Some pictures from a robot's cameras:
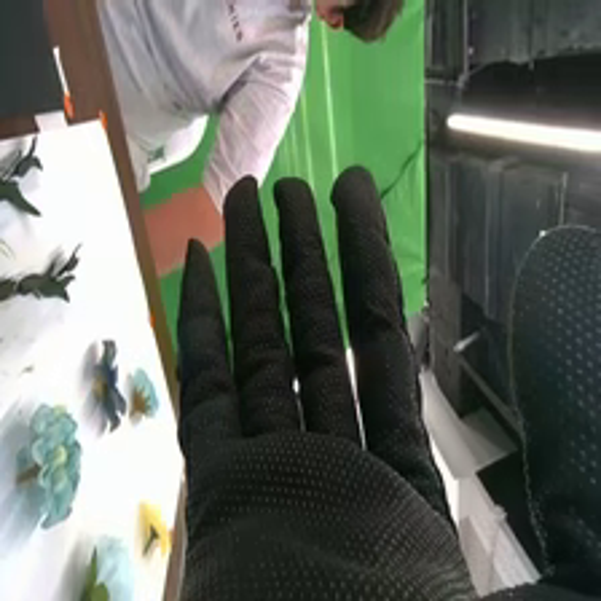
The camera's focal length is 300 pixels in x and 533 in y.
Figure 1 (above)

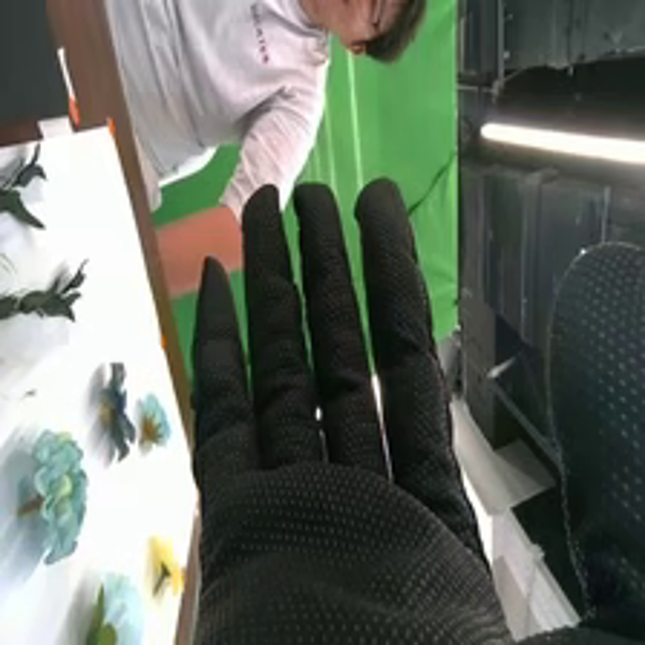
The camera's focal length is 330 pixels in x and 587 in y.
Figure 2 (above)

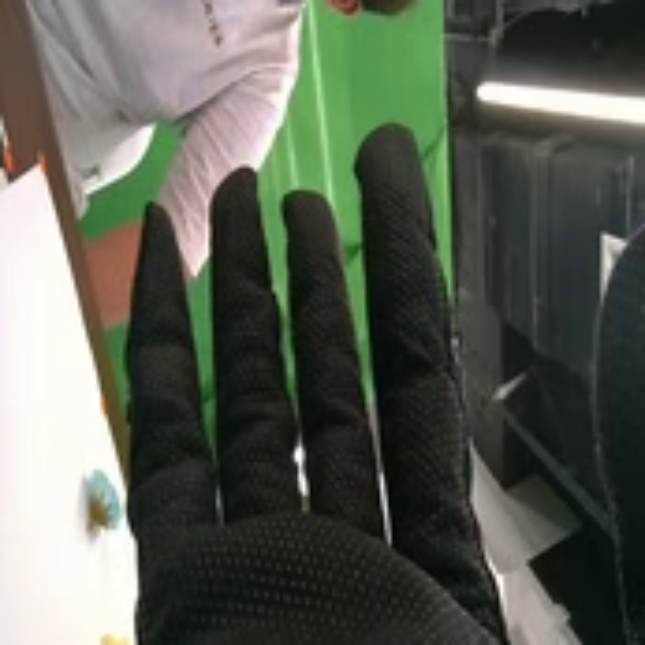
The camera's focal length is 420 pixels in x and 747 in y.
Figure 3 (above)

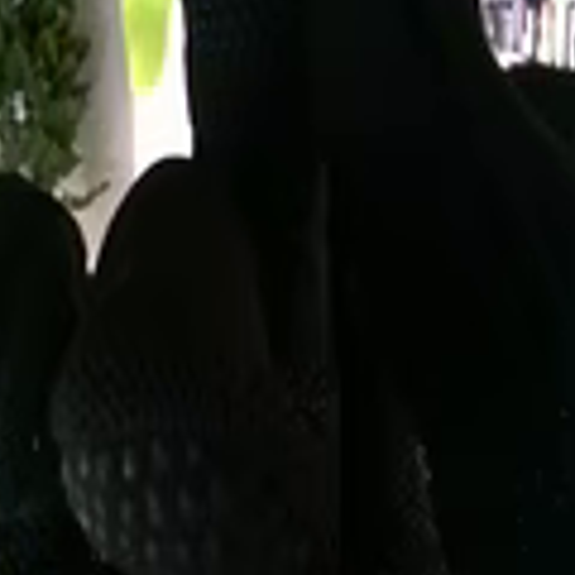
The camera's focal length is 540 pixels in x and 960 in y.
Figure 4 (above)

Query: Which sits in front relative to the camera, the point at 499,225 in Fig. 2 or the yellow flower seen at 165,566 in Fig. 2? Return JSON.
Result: {"result": "yellow flower seen at 165,566 in Fig. 2"}
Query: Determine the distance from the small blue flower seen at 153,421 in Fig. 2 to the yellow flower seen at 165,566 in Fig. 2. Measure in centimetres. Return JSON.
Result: {"result_cm": 8.1}
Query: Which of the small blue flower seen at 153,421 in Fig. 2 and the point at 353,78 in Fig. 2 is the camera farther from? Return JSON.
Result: {"result": "point at 353,78 in Fig. 2"}
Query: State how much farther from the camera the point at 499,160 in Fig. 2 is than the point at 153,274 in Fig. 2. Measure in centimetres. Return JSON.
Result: {"result_cm": 159.7}
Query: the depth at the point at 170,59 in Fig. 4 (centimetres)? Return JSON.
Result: {"result_cm": 157.5}
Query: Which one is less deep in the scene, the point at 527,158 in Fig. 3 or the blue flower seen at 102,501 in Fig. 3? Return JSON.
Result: {"result": "blue flower seen at 102,501 in Fig. 3"}
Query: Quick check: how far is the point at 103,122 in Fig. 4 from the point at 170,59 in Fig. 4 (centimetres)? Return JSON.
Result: {"result_cm": 24.5}
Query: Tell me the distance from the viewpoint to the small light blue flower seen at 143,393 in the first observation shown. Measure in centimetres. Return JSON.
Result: {"result_cm": 33.4}
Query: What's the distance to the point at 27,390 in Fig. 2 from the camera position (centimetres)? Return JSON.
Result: {"result_cm": 20.2}
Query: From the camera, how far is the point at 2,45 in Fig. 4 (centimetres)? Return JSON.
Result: {"result_cm": 151.3}
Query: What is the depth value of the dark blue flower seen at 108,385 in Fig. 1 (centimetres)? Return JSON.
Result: {"result_cm": 27.3}
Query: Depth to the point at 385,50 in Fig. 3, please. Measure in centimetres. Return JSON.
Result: {"result_cm": 127.2}
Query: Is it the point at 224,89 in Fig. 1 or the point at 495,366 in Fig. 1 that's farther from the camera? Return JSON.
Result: {"result": "point at 495,366 in Fig. 1"}
